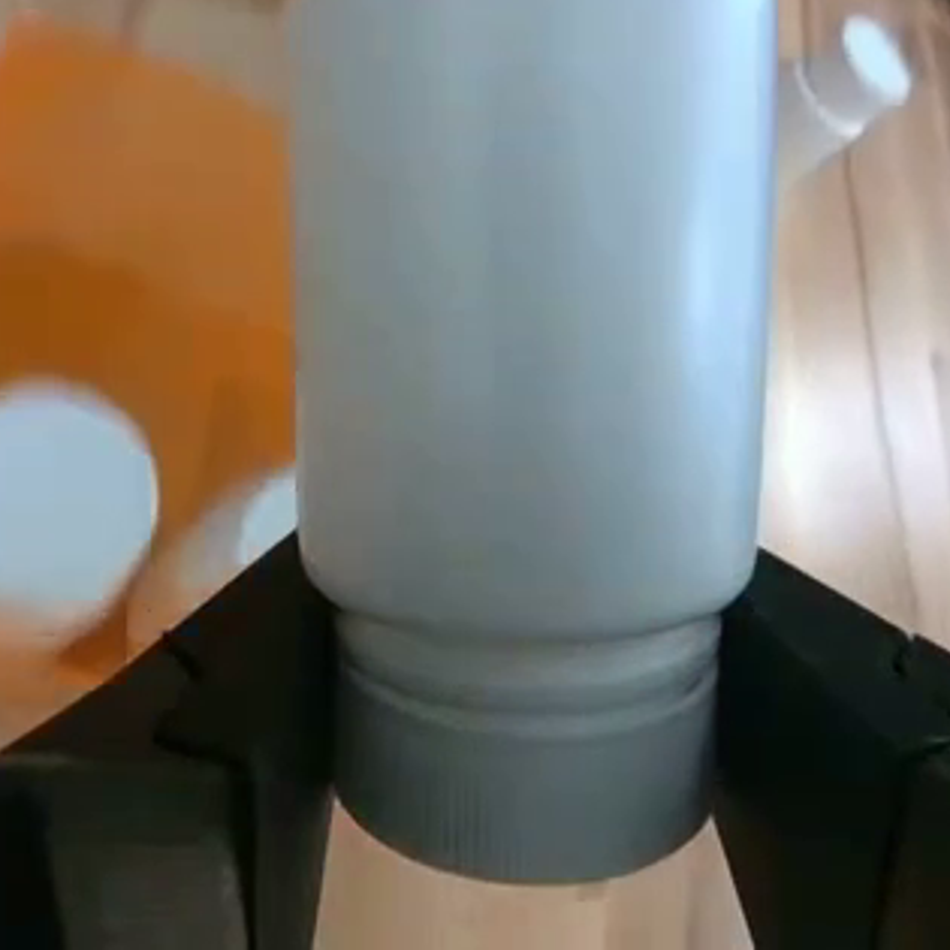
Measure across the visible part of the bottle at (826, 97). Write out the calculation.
Actual span: about 3.5 cm
Edges: (800, 61), (855, 137)
Apparent span = sqrt((855 - 800)^2 + (137 - 61)^2) = 94 px
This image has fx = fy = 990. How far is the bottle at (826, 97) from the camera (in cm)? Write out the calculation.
Distance from the camera = focal length * actual span / apparent span = 990 * 3.5 / 94 = 36.9 cm
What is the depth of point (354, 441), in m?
0.079
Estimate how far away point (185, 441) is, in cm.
24.9
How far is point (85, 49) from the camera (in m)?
0.200
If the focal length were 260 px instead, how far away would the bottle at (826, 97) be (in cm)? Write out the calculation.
Distance from the camera = focal length * actual span / apparent span = 260 * 3.5 / 94 = 9.7 cm
